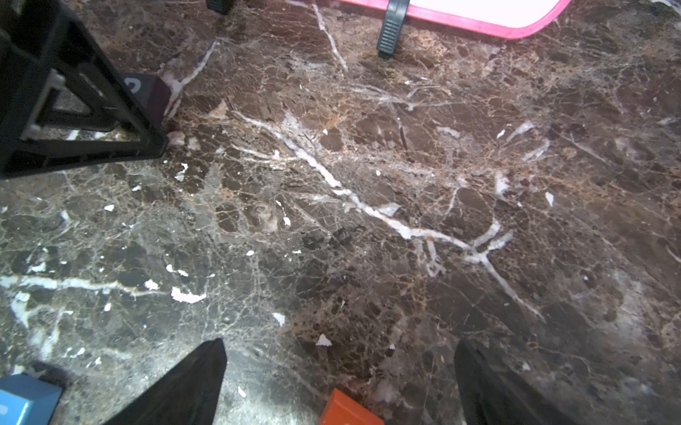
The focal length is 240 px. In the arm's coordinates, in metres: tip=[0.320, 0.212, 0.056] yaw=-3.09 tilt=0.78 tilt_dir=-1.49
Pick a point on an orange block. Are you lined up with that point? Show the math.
Orange block: pixel (344, 412)
Going straight down, the gripper lands at: (340, 336)
Error right in the image ~ 0.002 m
Error up in the image ~ -0.029 m
Image right, in the arm's axes = (cos(yaw), sin(yaw)) = (cos(-3.09), sin(-3.09)) = (-0.999, -0.052)
Image up, in the arm's axes = (-sin(yaw), cos(yaw)) = (0.052, -0.999)
Move = error right * image right + error up * image up = 0.002 * (-0.999, -0.052) + (-0.029) * (0.052, -0.999) = (-0.004, 0.029) m
New position = tip + move = (0.320, 0.212) + (-0.004, 0.029) = (0.316, 0.241) m
Length of the move = sqrt((-0.004)**2 + 0.029**2) = 0.029 m
Lined up (within 0.02 m)? 0.029 >= 0.02, so no
